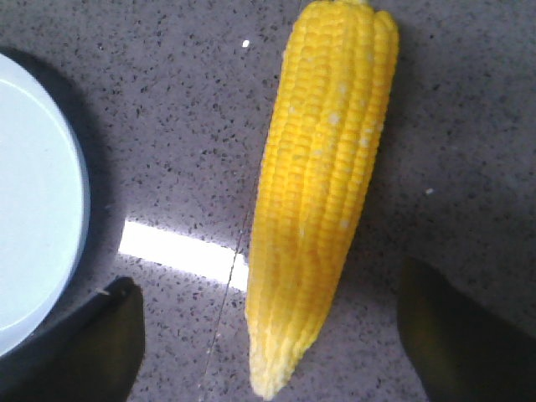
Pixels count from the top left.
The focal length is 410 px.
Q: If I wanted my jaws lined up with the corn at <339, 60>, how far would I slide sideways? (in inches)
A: 1.1 inches to the right
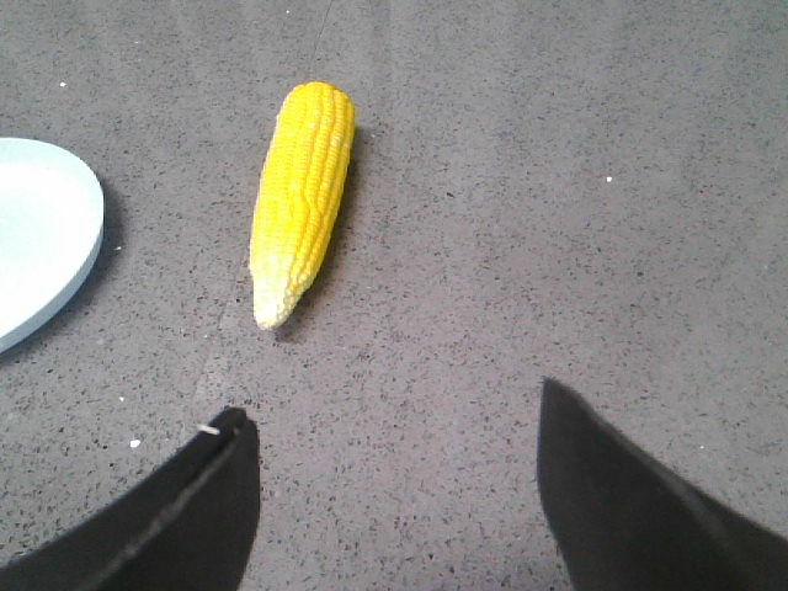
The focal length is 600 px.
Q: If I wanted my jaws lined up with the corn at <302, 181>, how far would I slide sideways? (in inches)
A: 2.2 inches to the left
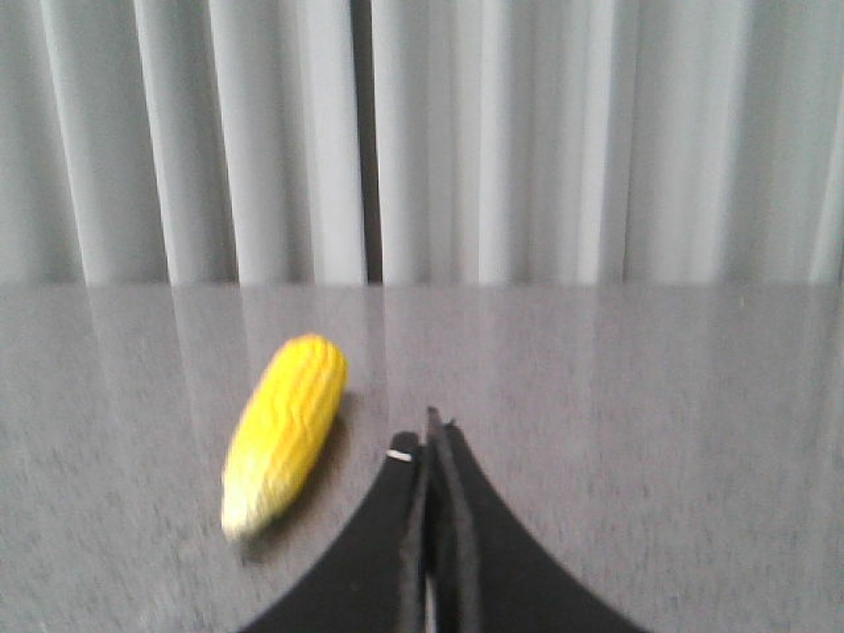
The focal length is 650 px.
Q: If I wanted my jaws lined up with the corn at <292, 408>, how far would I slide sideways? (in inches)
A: 3.0 inches to the left
